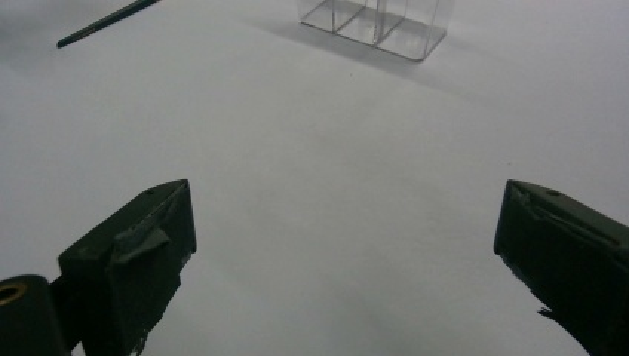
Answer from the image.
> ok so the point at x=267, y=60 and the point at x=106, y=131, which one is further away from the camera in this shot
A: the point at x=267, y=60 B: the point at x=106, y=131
A
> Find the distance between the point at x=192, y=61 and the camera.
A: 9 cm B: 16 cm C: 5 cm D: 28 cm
D
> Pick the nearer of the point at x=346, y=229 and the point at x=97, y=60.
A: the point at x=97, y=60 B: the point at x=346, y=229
B
